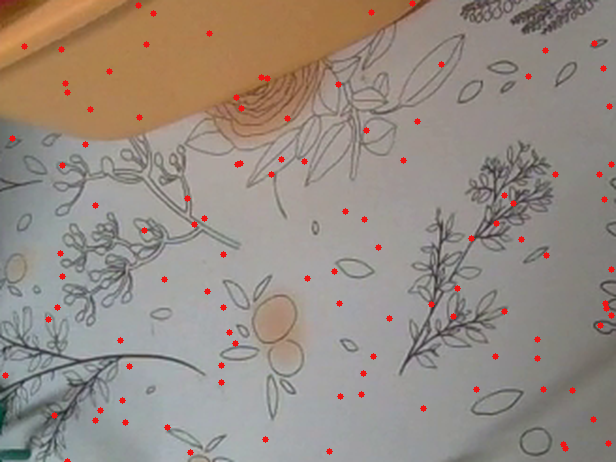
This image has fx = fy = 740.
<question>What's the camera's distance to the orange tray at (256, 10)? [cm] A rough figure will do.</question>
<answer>15</answer>
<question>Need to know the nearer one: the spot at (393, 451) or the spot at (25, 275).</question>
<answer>spot at (393, 451)</answer>
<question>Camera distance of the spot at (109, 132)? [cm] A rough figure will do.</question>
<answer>20</answer>
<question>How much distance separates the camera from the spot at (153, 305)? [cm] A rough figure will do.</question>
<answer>20</answer>
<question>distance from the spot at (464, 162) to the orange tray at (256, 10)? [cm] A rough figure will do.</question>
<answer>5</answer>
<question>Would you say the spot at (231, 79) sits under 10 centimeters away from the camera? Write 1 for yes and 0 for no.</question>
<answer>0</answer>
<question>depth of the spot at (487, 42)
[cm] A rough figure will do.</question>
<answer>16</answer>
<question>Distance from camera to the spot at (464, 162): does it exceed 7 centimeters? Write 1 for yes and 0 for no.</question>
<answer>1</answer>
